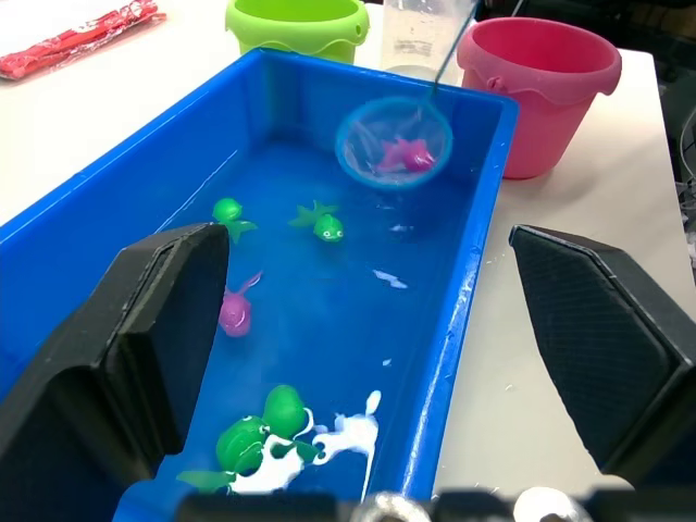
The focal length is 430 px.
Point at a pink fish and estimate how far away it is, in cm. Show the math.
Location: (411, 154)
Edges: (384, 154), (431, 154)
Size in the image = 431 − 384 = 47 px
Physical size ≈ 3.0 cm
Distance from the camera = focal length × physical size / size in the image = 430 × 3.0 / 47 = 27.4 cm
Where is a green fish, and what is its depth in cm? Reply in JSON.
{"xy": [327, 225], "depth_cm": 26.2}
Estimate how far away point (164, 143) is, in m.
0.235
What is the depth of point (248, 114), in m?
0.305
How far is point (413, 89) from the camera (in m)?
0.272
